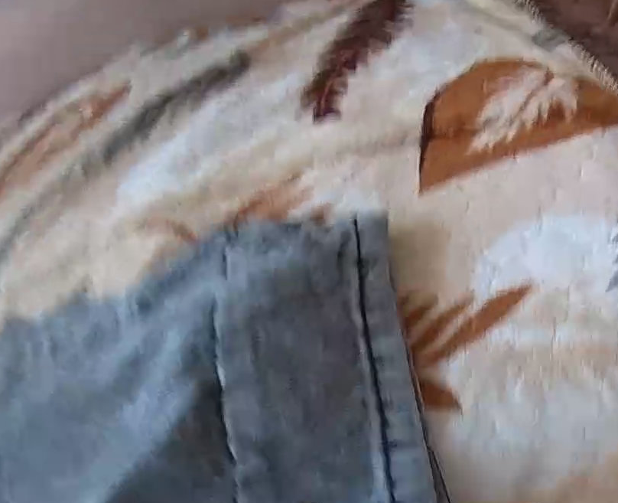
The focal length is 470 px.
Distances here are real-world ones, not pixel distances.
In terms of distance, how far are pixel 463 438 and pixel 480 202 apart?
0.11m

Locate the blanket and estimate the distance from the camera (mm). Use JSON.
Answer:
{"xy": [562, 279], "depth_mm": 172}

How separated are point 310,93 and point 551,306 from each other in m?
0.20

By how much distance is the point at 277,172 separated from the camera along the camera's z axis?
0.25m

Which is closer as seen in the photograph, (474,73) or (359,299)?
(359,299)

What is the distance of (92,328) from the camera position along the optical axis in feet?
0.68

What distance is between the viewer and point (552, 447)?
0.13 metres

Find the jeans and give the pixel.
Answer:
[88,418]

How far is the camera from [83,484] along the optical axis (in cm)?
15.2

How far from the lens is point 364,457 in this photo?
13.3 centimetres

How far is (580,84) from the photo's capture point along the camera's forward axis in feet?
0.85

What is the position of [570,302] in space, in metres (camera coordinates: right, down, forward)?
(0.101, 0.016, 0.164)

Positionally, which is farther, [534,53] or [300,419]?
[534,53]

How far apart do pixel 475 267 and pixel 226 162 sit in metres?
0.15

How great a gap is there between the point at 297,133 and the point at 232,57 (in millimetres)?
136

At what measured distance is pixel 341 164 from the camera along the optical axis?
0.24 m

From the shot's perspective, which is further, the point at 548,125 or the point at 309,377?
the point at 548,125

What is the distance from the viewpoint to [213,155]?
0.885 ft

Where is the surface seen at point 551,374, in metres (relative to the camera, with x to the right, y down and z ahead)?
(0.086, 0.041, 0.147)
